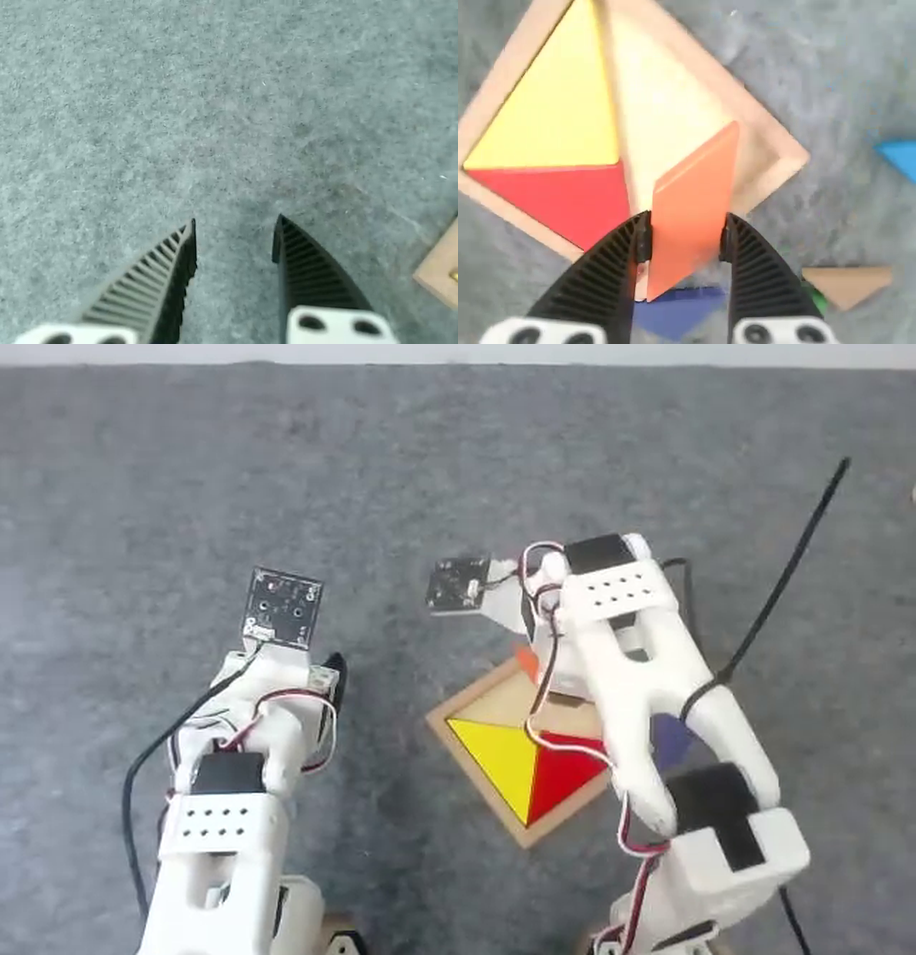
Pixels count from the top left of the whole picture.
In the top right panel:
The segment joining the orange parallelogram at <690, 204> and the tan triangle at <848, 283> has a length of 12.7 cm.
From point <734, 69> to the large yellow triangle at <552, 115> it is 8.5 cm.
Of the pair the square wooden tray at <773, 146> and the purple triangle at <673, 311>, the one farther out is the purple triangle.
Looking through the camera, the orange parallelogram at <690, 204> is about 12.5 cm away.
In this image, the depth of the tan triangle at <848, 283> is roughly 19.2 cm.
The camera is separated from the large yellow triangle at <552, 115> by 14.4 cm.
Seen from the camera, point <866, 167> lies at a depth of 17.1 cm.
